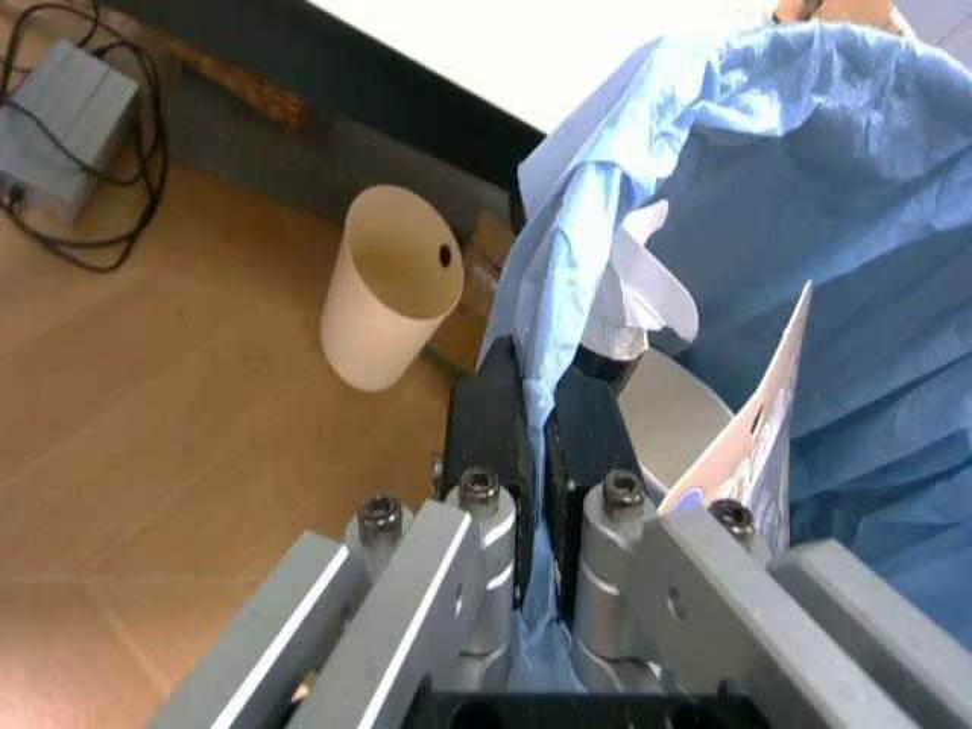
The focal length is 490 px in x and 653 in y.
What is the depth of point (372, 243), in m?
0.962
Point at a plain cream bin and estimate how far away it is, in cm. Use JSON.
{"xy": [397, 280], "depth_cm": 102.6}
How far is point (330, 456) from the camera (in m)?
0.915
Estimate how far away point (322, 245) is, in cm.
107.2
